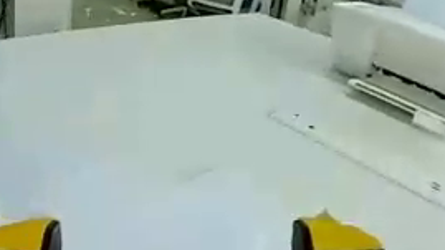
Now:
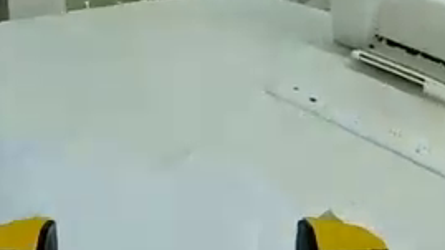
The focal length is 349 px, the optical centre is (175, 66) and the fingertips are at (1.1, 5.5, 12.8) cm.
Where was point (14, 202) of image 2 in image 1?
[27, 208]
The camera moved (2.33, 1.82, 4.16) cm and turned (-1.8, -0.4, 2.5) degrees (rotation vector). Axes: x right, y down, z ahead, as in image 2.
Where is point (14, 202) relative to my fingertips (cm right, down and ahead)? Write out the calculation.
Same point in image 1: (27, 208)
Lens distortion: too large to triangulate
Depth by eye ≈ 22.0 cm
Right of the camera ≈ -11.7 cm
Down from the camera ≈ 9.9 cm
From the fingertips = (right, down, depth) − fingertips = (-11.7, 9.9, 22.0) − (1.1, 5.5, 12.8) = (-12.8, 4.4, 9.2) cm
Between the fingers? no
